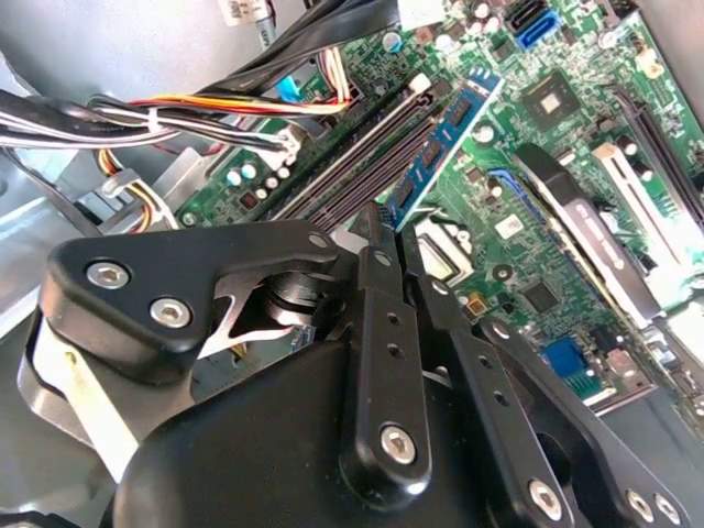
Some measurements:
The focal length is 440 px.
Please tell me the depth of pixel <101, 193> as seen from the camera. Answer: From the look of it, pixel <101, 193> is 228 mm from the camera.
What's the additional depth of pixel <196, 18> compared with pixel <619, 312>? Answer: The additional distance from the camera to pixel <196, 18>, beyond pixel <619, 312>, is 34 mm.
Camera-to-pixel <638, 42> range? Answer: Pixel <638, 42> is at a depth of 197 mm.
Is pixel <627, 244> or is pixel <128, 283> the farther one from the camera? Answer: Looking at pixel <627, 244> and pixel <128, 283>, the one further back is pixel <627, 244>.
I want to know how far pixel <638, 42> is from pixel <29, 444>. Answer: The actual distance between pixel <638, 42> and pixel <29, 444> is close to 363 mm.
